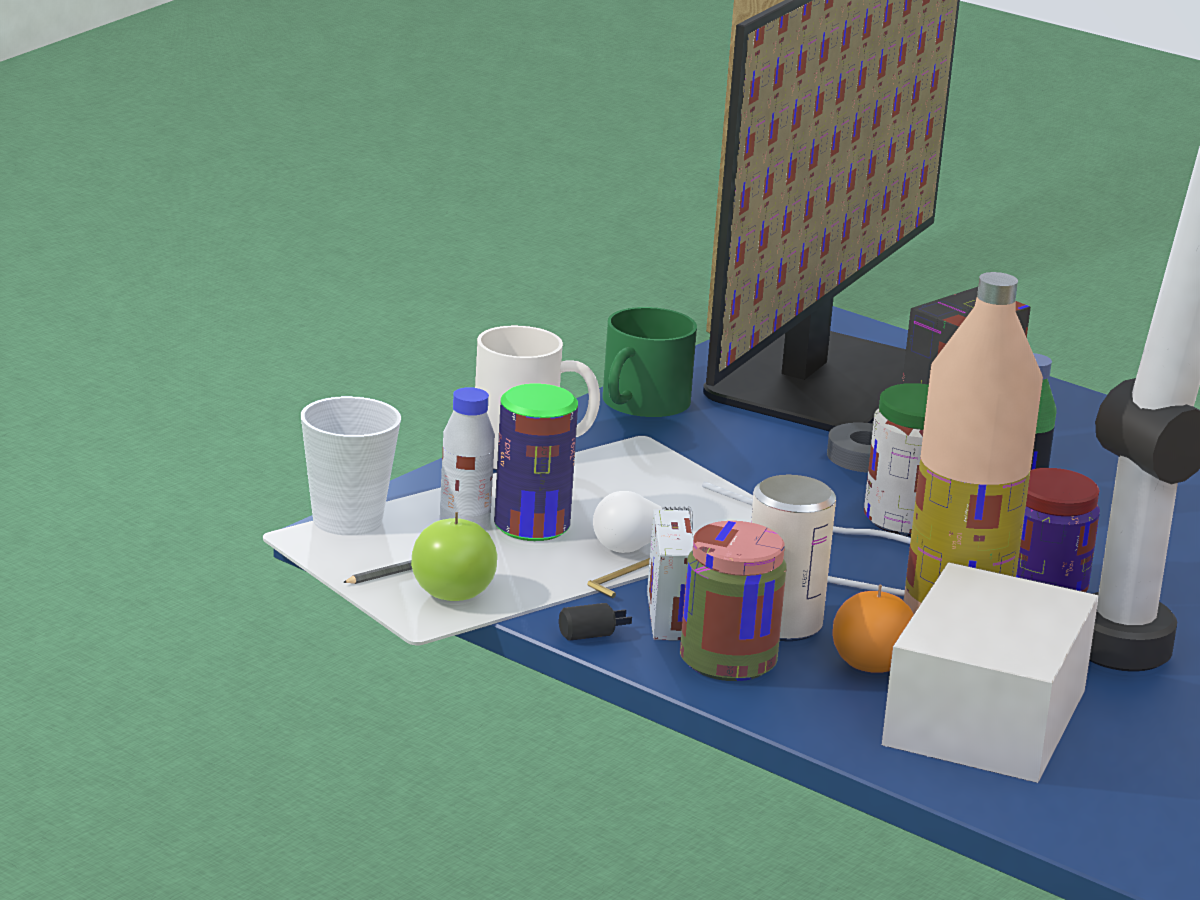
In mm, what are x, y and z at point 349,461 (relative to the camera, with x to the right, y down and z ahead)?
(-210, 10, 2460)

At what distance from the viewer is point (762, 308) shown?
268.7 centimetres

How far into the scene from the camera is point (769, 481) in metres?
2.366

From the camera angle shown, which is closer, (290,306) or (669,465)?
(669,465)

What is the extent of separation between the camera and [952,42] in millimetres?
2982

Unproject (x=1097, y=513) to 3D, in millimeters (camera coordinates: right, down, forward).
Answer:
(416, 53, 2457)

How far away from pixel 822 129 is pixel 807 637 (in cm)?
56.0

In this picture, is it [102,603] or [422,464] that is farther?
[422,464]

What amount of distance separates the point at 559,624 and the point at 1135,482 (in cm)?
47.2

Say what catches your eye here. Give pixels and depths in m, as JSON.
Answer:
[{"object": "can", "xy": [535, 462], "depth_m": 2.476}]

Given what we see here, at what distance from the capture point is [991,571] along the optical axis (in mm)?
2341

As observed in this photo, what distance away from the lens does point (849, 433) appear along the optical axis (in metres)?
2.726

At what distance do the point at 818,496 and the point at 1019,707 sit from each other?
266mm

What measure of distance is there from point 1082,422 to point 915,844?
97.7cm

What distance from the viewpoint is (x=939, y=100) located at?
2.989 metres

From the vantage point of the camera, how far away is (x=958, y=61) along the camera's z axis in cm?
687.0

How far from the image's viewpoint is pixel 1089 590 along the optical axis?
2.499 m

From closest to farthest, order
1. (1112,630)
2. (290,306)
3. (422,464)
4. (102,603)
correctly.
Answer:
(1112,630) → (102,603) → (422,464) → (290,306)
